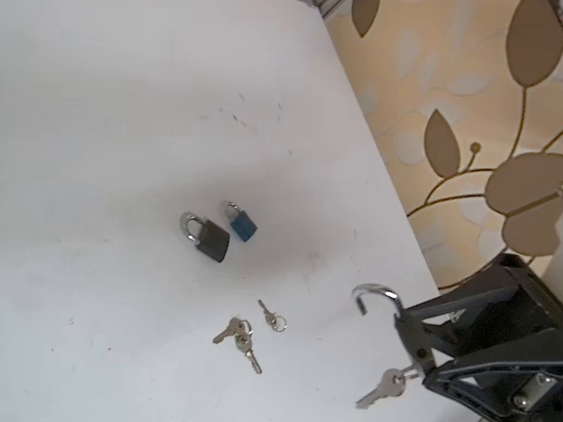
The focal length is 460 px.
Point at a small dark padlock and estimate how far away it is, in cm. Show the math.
Location: (208, 239)
Opposite edges: (180, 220), (226, 249)
Size in the image = sqrt((226 - 180)**2 + (249 - 220)**2) = 54 px
True size ~ 5.2 cm
Distance = focal length * true size / size in the image = 460 * 5.2 / 54 = 44.3 cm
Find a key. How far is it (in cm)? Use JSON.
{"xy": [240, 339], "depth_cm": 44.1}
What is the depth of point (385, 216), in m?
0.721
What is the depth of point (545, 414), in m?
0.269
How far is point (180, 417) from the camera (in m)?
0.373
